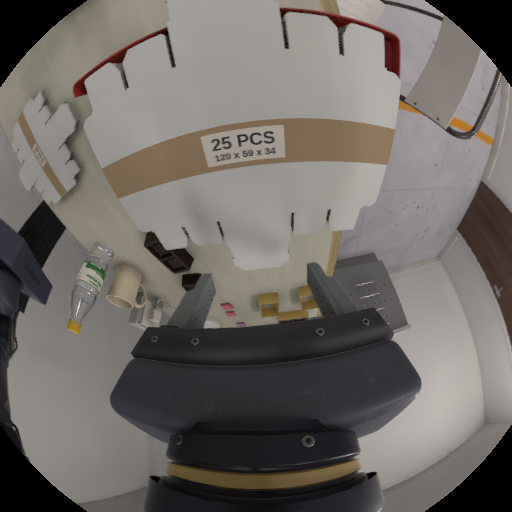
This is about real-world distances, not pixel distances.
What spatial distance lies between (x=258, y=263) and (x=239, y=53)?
0.589 feet

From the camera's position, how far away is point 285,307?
64.2 cm

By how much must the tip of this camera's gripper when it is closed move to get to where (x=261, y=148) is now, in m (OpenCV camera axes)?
(0.000, -0.086, -0.062)

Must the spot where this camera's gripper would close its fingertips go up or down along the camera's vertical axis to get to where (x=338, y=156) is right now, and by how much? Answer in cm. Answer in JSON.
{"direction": "up", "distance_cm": 8.7}

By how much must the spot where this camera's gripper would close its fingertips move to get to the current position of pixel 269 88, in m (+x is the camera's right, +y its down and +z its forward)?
(0.004, -0.111, -0.092)

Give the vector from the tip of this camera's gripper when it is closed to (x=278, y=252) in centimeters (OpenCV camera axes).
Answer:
(1.9, -2.3, 1.8)

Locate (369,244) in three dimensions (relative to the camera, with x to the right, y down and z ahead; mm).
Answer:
(1096, -111, 1549)

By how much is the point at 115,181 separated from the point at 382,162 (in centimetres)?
20.2

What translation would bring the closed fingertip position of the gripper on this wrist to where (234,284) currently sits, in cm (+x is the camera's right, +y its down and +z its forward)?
(-6.2, 5.8, 33.1)

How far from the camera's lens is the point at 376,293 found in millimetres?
1287

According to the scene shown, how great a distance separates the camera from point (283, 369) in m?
0.051

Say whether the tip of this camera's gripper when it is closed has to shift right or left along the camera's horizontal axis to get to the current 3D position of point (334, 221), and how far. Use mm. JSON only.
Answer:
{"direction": "right", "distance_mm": 66}

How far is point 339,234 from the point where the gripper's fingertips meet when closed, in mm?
270

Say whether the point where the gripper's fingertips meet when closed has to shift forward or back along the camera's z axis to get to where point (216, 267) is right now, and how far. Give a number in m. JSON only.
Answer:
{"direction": "forward", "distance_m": 0.266}

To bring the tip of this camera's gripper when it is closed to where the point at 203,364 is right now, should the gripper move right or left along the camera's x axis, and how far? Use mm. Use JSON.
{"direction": "left", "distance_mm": 23}

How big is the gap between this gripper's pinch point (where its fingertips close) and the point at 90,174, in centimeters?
33.4

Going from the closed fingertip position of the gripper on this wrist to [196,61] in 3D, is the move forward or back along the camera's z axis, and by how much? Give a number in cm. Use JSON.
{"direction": "back", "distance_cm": 10.9}

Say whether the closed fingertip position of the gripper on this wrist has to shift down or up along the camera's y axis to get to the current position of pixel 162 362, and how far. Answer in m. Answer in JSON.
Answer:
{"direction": "down", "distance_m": 0.021}

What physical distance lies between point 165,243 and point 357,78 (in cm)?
20.0

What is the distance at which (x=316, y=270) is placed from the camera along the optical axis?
140mm
